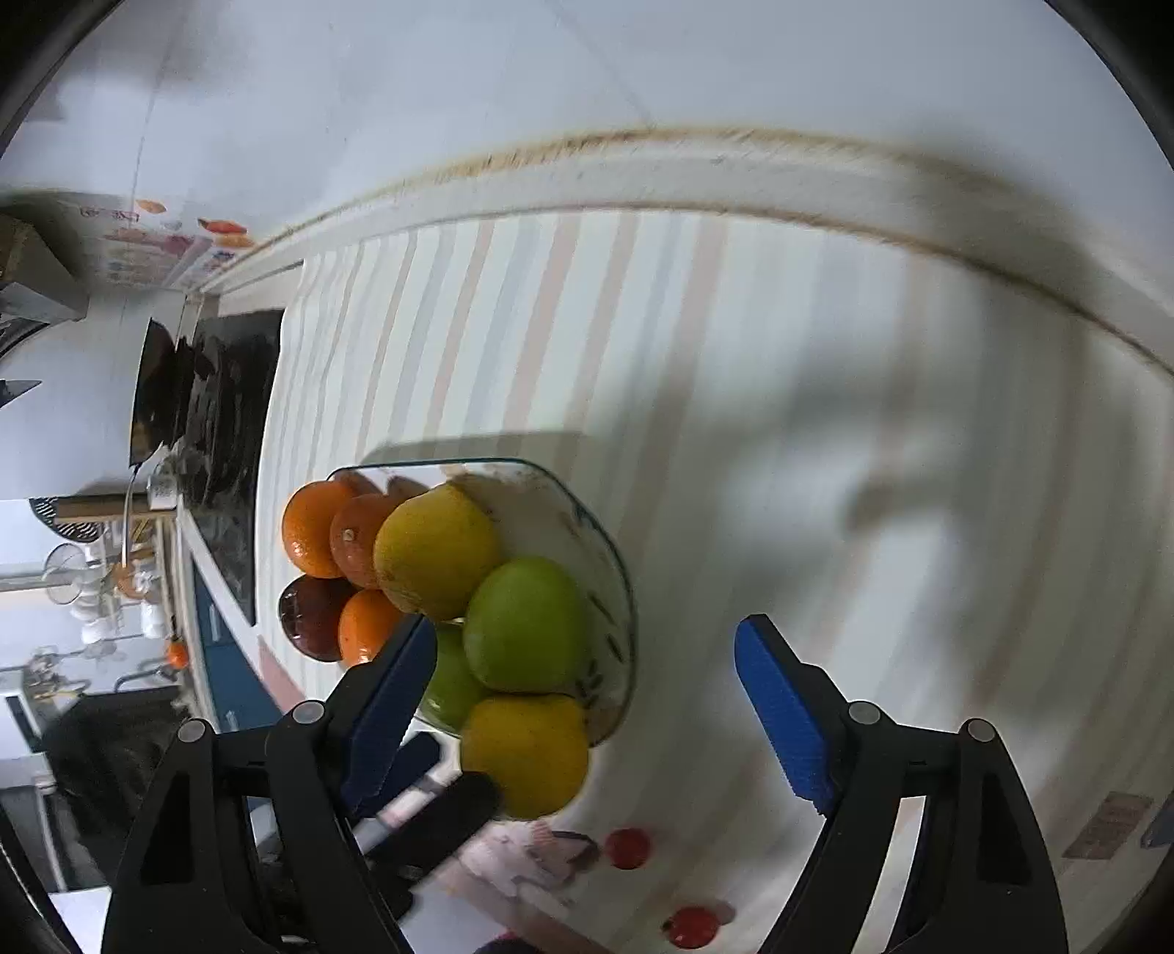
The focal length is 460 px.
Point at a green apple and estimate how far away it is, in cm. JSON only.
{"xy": [527, 614], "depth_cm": 17.1}
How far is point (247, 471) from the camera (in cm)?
45.0
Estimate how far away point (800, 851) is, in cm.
16.1
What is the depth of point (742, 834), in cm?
17.7
